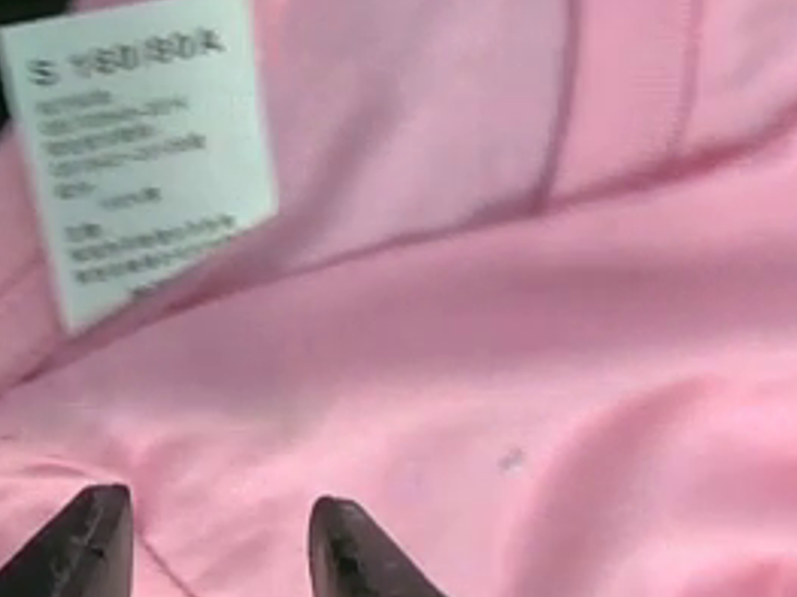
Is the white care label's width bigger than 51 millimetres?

No.

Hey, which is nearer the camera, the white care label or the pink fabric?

The white care label.

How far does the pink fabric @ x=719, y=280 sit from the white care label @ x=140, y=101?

95 millimetres.

